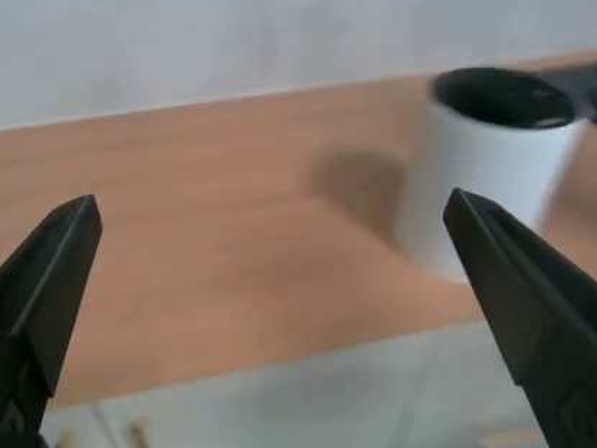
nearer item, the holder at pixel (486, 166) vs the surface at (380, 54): holder at pixel (486, 166)
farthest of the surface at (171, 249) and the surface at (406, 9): surface at (406, 9)
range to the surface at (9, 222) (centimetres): 58.9
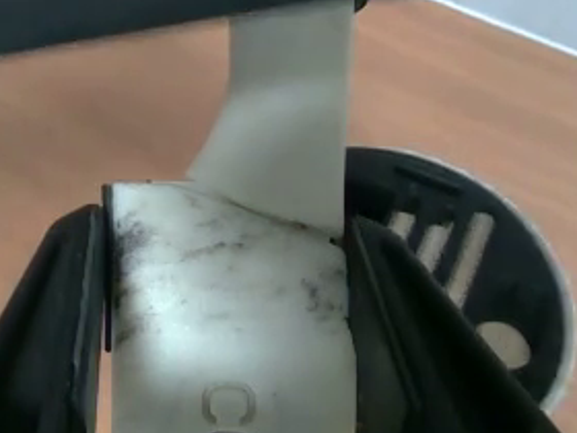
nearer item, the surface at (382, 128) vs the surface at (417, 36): surface at (382, 128)
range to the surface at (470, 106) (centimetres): 63.6
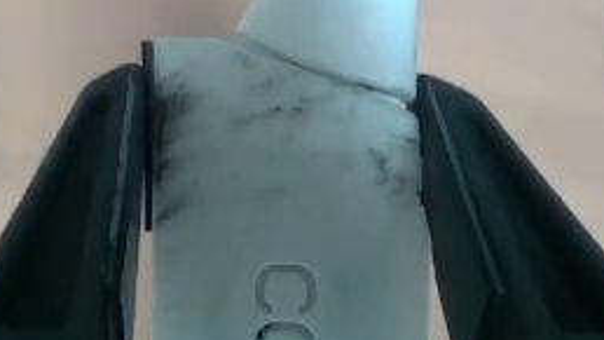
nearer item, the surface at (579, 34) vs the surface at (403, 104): surface at (403, 104)
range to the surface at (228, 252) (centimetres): 14.0
